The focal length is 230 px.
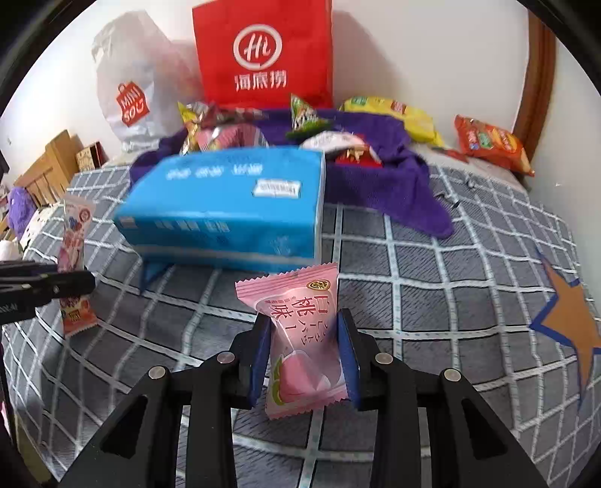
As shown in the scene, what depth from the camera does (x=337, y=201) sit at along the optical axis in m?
0.21

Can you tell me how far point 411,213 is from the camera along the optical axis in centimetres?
18.3

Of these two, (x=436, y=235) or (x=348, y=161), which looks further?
(x=348, y=161)

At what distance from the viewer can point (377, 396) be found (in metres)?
0.06

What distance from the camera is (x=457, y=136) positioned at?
1.230 feet

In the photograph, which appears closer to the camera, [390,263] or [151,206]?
[151,206]

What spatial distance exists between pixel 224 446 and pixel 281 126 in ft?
1.27

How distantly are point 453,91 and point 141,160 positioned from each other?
578 millimetres

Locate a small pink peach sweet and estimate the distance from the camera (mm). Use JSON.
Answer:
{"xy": [301, 338], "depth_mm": 95}

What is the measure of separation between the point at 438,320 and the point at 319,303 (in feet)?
0.29

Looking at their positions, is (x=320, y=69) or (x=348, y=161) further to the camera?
(x=320, y=69)

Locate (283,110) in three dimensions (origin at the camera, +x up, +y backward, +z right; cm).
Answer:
(23.6, -32.4, -3.5)

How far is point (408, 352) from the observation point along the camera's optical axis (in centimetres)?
12.0

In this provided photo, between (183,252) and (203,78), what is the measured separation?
363 mm

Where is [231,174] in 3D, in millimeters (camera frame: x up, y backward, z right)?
(53, -139, -48)

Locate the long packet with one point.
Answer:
[75, 263]

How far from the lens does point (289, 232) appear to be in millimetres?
121

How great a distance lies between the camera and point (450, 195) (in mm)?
213

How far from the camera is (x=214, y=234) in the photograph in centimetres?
13.0
